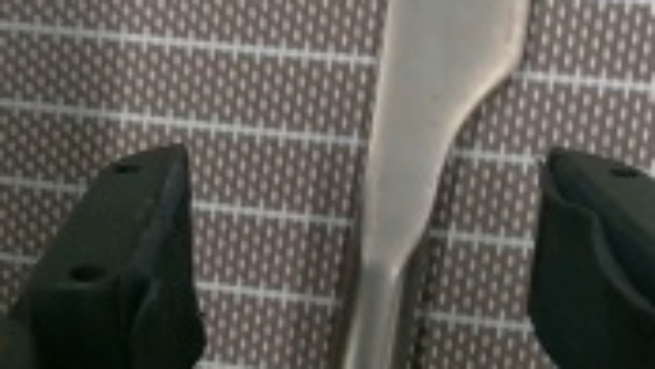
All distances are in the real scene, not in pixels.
Prompt: Measure the straight-line distance from pixel column 615, row 118 to pixel column 276, row 84.
Response: Approximately 5.3 cm

Prompt: Tell me the distance from the viewpoint to pixel column 220, row 73.
Response: Approximately 13.2 cm

Prompt: Along the viewing direction, how far away is pixel column 615, row 118?
Response: Approximately 12.7 cm

